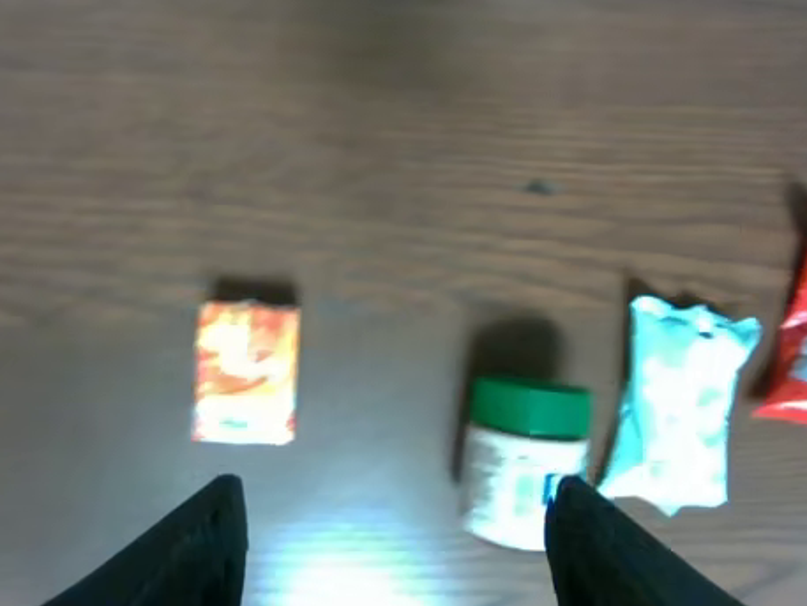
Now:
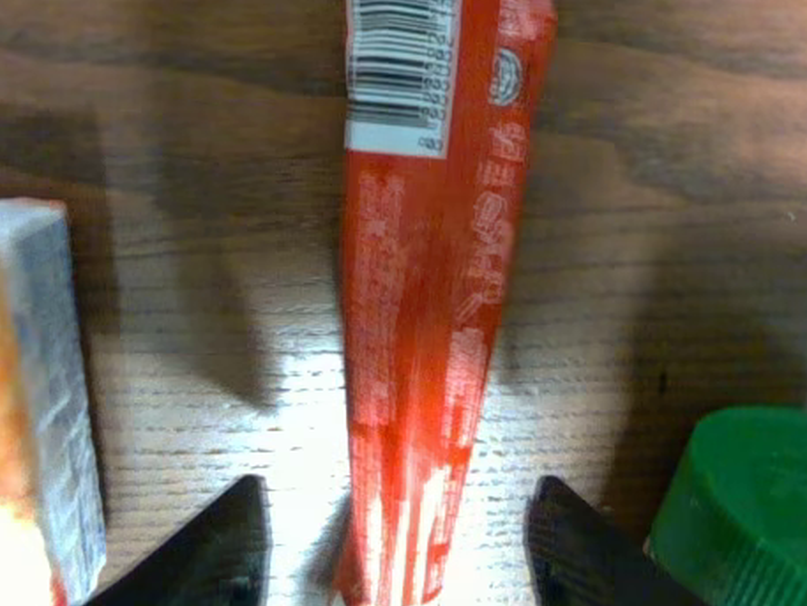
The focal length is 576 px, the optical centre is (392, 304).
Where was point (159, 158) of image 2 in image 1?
[321, 298]
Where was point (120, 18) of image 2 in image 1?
[316, 264]
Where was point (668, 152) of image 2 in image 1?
[460, 295]
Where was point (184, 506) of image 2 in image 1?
[316, 414]
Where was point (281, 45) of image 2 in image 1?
[355, 270]
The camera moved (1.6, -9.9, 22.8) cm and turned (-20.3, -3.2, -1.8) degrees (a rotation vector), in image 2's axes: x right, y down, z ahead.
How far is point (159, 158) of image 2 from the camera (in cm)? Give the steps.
Same point in image 1: (321, 298)
Lens distortion: small
Corrected for the turn = (321, 298) rotated by (20.3, 3.2, 1.8) degrees = (354, 83)
Disparity in x = 354 - 159 = 195 px
Pixels from centre = 354 - 392 = -38 px
Depth = (focal length * move right - pixels from centre * move ahead) / disparity = (576 * 1.6 - (-38) * 22.8) / 195 = (921.6 - (-866.4)) / 195 = 1788 / 195 = 9.2 cm
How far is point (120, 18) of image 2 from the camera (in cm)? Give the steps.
Same point in image 1: (316, 264)
Lens distortion: small
Corrected for the turn = (316, 264) rotated by (20.3, 3.2, 1.8) degrees = (348, 43)
Disparity in x = 348 - 120 = 228 px
Pixels from centre = 348 - 392 = -44 px
Depth = (focal length * move right - pixels from centre * move ahead) / disparity = (576 * 1.6 - (-44) * 22.8) / 228 = (921.6 - (-1003.2)) / 228 = 1924.8 / 228 = 8.4 cm
